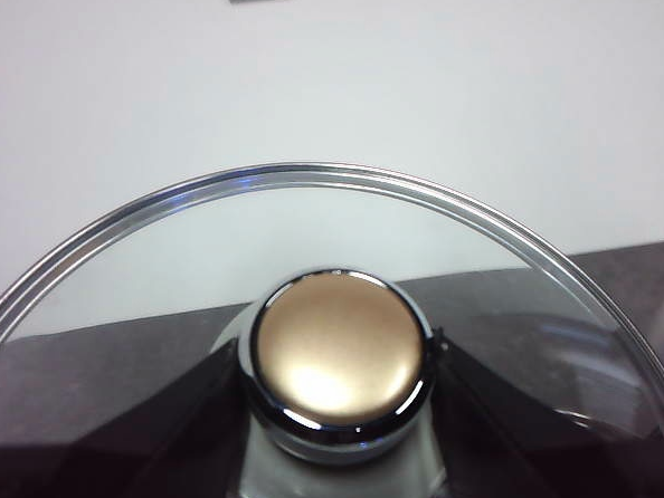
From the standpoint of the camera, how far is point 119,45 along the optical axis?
2.403 ft

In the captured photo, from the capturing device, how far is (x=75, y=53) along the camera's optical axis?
2.397 ft

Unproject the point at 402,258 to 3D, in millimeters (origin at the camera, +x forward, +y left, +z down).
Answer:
(869, -122, 16)

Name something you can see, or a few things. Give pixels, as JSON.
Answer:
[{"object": "glass lid", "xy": [307, 216]}]

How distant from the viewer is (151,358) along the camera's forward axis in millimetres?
770

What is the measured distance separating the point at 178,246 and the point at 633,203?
0.767 m

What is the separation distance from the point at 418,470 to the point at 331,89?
71.0cm

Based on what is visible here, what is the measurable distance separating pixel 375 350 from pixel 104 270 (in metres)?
0.807

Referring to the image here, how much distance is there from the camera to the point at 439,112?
0.782m

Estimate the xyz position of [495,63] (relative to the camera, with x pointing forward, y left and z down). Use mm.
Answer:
(778, -251, -286)

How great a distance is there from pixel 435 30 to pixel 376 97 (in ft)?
0.439

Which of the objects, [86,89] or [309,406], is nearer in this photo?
[309,406]

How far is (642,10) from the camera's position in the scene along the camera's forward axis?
783mm

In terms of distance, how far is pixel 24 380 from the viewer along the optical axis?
29.57 inches

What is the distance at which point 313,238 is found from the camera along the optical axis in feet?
2.732

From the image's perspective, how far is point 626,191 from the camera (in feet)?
2.810
